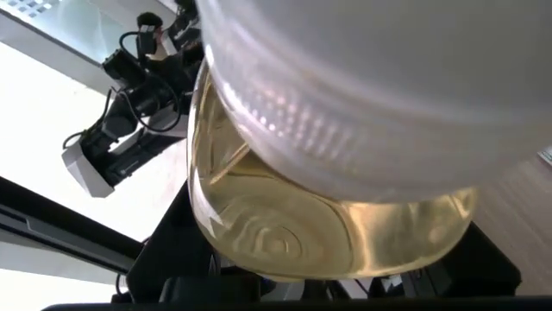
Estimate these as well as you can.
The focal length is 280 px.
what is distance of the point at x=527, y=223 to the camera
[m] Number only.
0.341
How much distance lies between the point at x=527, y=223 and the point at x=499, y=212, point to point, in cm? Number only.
3.0
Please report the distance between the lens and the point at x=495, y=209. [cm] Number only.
37.1
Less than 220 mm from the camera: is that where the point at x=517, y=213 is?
no
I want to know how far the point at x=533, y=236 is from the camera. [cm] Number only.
33.1
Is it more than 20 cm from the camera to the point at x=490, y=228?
yes
